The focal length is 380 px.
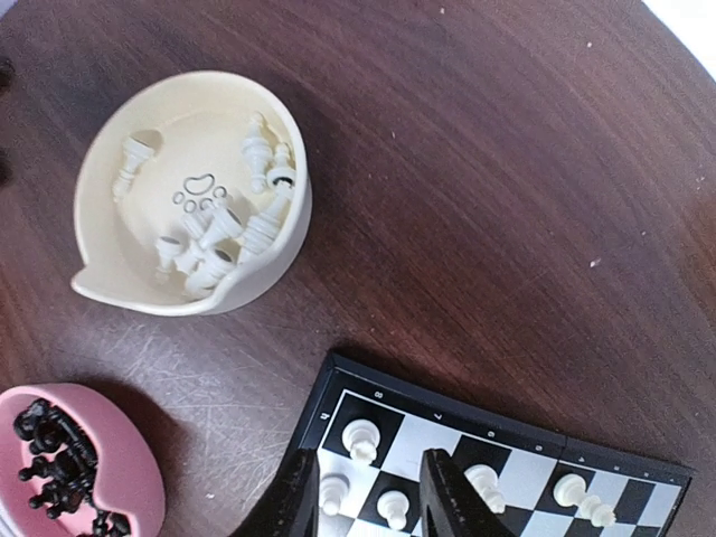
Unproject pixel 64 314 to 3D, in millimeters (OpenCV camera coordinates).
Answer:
(-190, 31, 188)

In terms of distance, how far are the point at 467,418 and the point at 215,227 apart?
15.7 centimetres

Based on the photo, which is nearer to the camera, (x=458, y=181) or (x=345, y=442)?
(x=345, y=442)

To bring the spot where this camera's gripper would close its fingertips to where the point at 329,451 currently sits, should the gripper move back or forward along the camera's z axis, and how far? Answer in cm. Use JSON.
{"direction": "forward", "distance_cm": 7.8}

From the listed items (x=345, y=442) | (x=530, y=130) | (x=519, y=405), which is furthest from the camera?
(x=530, y=130)

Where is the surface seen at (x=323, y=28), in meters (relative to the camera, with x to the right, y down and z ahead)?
(-0.027, -0.158, 0.219)

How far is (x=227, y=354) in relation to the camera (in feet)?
0.625

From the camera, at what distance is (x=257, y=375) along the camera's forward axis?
0.623 feet

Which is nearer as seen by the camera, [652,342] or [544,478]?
[544,478]

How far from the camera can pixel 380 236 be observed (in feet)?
0.663

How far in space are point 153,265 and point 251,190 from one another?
67mm

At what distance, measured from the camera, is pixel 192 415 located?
0.185 m

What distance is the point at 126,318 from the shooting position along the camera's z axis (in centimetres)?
19.0

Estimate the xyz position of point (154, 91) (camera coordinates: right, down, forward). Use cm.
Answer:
(-11.4, -9.5, 17.0)

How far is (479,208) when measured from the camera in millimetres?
207

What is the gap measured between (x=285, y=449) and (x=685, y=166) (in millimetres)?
351

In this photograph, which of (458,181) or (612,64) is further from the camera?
(612,64)

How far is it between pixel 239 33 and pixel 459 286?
0.219 metres

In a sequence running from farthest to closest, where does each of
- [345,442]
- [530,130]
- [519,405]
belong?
[530,130], [519,405], [345,442]

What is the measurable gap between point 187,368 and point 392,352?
0.112m

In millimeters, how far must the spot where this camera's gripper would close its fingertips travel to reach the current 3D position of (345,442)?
82

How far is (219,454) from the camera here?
18.3 centimetres

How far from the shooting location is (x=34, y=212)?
0.639 feet

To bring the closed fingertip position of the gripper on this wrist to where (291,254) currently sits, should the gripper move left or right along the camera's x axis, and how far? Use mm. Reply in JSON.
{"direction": "left", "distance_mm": 37}

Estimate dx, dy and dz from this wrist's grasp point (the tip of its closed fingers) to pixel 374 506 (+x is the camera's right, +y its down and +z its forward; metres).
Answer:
(0.004, 0.068, 0.075)

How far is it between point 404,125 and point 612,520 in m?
0.242

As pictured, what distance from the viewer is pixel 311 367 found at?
7.55 inches
